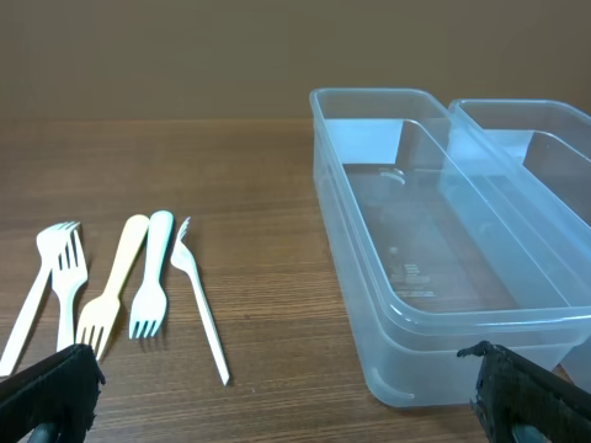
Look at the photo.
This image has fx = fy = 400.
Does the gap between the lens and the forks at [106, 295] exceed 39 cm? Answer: no
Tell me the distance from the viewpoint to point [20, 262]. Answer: Approximately 33.9 cm.
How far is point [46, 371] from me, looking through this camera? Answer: Somewhere near 7.6 cm.
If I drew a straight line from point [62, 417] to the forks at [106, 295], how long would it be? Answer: About 24.9 cm apart.
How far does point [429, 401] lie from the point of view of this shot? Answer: It's roughly 24.8 cm from the lens.
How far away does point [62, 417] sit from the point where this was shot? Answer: About 8.1 cm from the camera.
